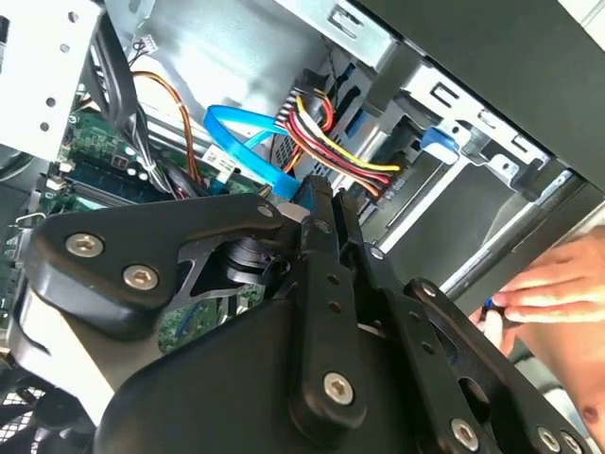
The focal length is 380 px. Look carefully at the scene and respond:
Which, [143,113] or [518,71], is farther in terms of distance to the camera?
[143,113]

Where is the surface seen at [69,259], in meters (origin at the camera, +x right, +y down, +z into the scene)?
(-0.041, 0.006, 0.065)

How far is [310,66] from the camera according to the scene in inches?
11.29

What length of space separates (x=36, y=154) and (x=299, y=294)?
0.12 m

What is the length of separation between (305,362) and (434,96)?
114mm

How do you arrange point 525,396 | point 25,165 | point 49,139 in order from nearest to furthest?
point 525,396 → point 49,139 → point 25,165

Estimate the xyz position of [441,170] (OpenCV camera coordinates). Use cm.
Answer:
(6.7, -2.6, 17.8)

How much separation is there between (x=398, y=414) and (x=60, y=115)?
0.464 ft

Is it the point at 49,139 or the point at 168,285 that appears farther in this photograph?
the point at 49,139

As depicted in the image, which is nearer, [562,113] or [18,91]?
[18,91]

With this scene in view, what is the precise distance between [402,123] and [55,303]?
153 mm

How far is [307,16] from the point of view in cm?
11.7

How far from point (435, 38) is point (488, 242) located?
0.11 m

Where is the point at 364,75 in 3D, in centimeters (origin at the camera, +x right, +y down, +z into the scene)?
(3.7, -8.6, 21.5)

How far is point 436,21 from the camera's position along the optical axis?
0.12 m

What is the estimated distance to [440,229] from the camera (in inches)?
9.28

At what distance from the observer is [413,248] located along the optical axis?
0.25 metres

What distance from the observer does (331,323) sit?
7.6 centimetres

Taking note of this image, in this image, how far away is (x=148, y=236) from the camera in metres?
0.08

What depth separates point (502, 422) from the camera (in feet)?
0.28

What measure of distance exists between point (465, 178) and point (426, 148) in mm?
96

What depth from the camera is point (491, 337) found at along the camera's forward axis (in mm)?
428

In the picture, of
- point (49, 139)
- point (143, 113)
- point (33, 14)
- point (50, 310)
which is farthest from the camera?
point (143, 113)
